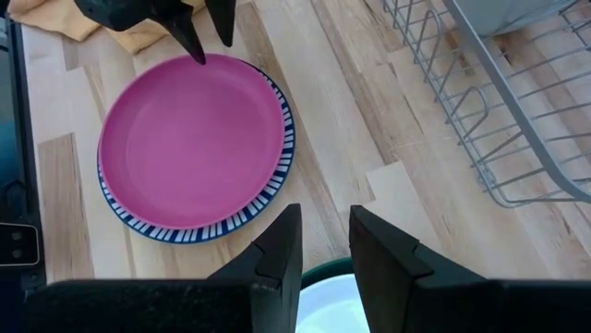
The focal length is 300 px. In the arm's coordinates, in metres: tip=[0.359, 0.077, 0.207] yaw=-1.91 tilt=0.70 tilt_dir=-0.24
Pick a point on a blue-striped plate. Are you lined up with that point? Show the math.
Blue-striped plate: pixel (198, 235)
Where the gripper would land, going straight down: (327, 252)
Gap right in the picture ~ -0.125 m
Gap up in the picture ~ 0.014 m
Picture right, in the arm's axes = (cos(yaw), sin(yaw)) = (cos(-1.91), sin(-1.91)) = (-0.333, -0.943)
Picture up, in the arm's axes = (-sin(yaw), cos(yaw)) = (0.943, -0.333)
Move = gap right * picture right + gap up * picture up = -0.125 * (-0.333, -0.943) + 0.014 * (0.943, -0.333) = (0.055, 0.113) m
Goal = tip + move = (0.359, 0.077) + (0.055, 0.113) = (0.414, 0.190) m
Length of the move = sqrt(0.055**2 + 0.113**2) = 0.126 m
Lined up (within 0.02 m)? 0.126 >= 0.02, so no
